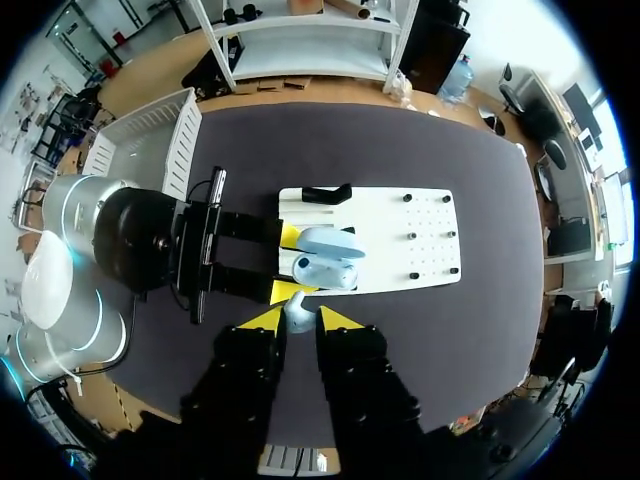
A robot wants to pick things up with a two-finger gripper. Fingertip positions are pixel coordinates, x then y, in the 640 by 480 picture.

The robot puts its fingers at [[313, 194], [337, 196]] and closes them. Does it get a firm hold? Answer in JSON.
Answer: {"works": false, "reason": "too_narrow"}

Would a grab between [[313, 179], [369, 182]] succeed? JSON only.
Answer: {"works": false, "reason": "misses"}

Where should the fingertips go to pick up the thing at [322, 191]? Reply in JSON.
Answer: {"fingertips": [[325, 186], [326, 211]]}

